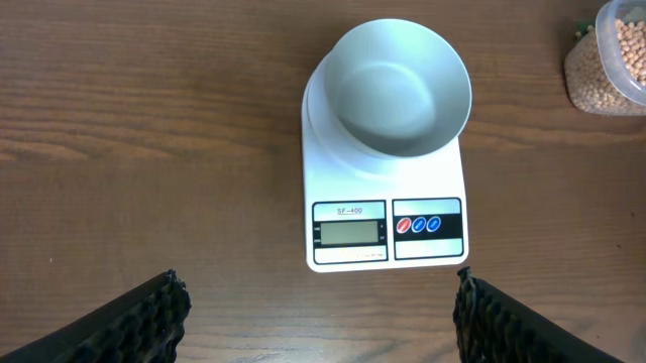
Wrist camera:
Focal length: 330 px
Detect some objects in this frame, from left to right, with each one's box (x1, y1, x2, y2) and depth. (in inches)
white kitchen scale: [302, 52, 470, 272], 11.7 in
clear plastic container: [564, 0, 646, 116], 12.1 in

